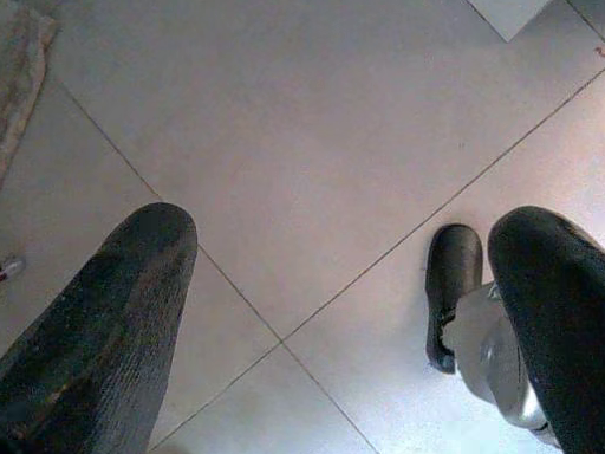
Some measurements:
1. Let me know the depth of the surface at (129, 291).
(a) 31.0 centimetres
(b) 7.1 centimetres
(c) 19.0 centimetres
(d) 11.6 centimetres
b
2. Let me know the depth of the surface at (304, 10).
(a) 43.3 centimetres
(b) 86.0 centimetres
(c) 61.0 centimetres
c
3. Let me know the depth of the surface at (538, 85).
(a) 30.8 centimetres
(b) 106.8 centimetres
(c) 198.9 centimetres
(d) 57.3 centimetres
d
4. Let me know the depth of the surface at (447, 65).
(a) 118.3 centimetres
(b) 238.1 centimetres
(c) 29.2 centimetres
(d) 58.8 centimetres
d
